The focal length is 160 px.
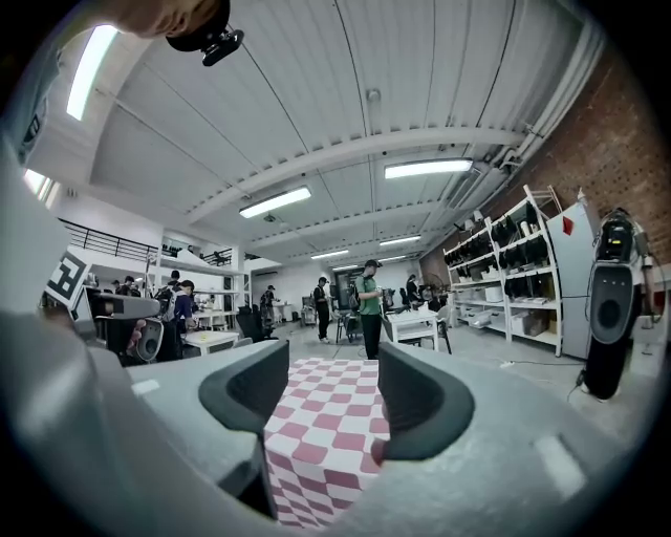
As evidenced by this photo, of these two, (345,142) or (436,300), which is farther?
(436,300)

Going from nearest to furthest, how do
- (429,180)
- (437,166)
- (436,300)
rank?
(437,166) < (429,180) < (436,300)

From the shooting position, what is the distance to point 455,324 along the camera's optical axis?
10.453 ft

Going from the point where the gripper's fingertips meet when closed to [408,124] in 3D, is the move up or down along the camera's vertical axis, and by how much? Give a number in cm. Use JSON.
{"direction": "up", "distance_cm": 165.2}

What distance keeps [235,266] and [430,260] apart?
5569 millimetres

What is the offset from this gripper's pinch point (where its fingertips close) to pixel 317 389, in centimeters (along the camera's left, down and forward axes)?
(6.7, 50.5, 48.0)

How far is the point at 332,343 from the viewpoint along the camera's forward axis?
3.499m

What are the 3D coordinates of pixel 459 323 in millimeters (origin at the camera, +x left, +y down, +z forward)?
(-3150, 1497, 3184)

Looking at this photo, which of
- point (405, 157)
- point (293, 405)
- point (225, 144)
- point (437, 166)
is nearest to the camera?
point (293, 405)

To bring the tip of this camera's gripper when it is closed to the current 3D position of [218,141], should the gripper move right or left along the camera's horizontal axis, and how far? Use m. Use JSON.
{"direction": "left", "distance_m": 1.268}

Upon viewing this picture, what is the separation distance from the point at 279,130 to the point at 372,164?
1314 millimetres

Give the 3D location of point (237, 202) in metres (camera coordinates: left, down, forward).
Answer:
(1.679, -1.062, 2.395)

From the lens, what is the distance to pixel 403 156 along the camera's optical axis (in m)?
1.851

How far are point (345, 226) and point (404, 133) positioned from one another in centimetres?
230.4

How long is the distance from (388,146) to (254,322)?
11.822 feet

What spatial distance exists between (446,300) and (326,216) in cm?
450.2

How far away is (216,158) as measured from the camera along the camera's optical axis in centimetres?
146.0

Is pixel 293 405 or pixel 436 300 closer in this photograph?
pixel 293 405

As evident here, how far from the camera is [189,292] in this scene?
1.699 metres

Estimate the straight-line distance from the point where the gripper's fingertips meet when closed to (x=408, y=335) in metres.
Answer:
2.064

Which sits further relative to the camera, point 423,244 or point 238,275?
point 423,244

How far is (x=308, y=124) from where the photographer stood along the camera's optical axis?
1.323m

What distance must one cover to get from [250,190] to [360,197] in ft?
6.174

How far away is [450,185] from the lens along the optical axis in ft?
7.781

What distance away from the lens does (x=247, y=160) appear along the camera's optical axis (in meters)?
1.639

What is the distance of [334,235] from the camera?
4264mm

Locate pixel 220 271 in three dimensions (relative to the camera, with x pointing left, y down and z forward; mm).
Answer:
(2255, 146, 2744)
